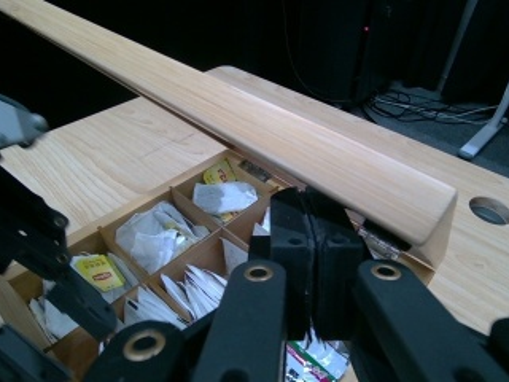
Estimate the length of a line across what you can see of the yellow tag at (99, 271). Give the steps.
Physical size ≈ 3.5 cm
Edges: (84, 256), (115, 287)
Apparent size = √((115 − 84)² + (287 − 256)²) = 44 px
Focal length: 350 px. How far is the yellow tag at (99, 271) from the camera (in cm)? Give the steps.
Depth = focal length × physical size ÷ apparent size = 350 × 3.5 ÷ 44 = 27.8 cm
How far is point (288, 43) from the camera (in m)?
1.737
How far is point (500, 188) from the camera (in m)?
0.449
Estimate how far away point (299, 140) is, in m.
0.086
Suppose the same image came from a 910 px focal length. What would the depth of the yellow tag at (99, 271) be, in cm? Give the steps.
Depth = focal length × physical size ÷ apparent size = 910 × 3.5 ÷ 44 = 72.4 cm
